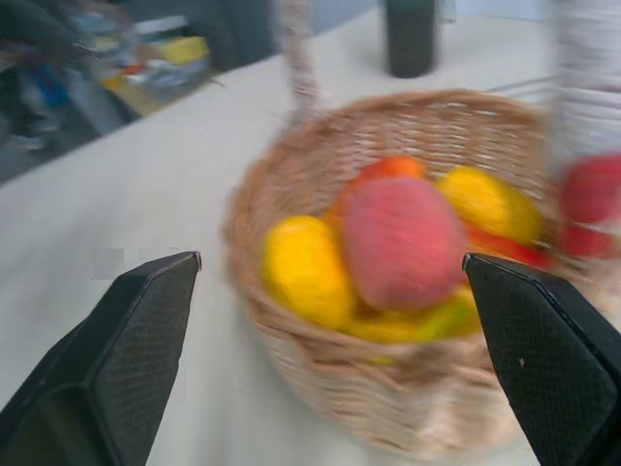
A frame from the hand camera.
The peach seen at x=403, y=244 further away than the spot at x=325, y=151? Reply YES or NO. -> NO
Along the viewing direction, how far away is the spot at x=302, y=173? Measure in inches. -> 10.3in
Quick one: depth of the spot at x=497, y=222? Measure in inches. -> 8.7in
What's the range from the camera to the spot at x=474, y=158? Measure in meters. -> 0.276m
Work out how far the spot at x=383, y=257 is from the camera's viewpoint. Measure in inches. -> 6.7in
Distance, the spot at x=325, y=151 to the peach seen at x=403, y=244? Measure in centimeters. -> 12.4cm
